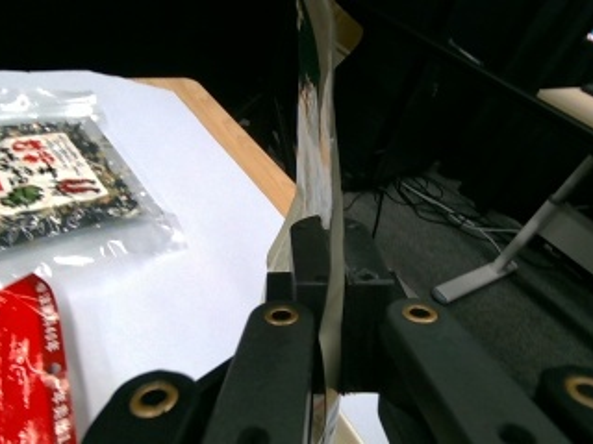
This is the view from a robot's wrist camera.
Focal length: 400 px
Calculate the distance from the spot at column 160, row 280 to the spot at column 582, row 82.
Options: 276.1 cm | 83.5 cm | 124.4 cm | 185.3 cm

185.3 cm

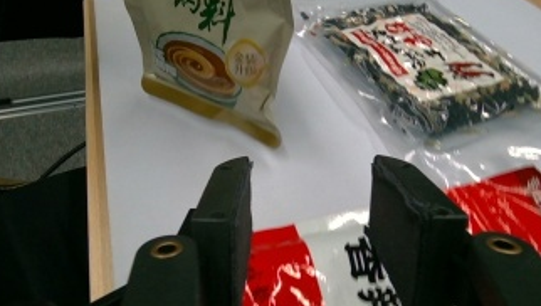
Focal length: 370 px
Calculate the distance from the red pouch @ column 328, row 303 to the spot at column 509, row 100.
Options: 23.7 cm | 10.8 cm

23.7 cm

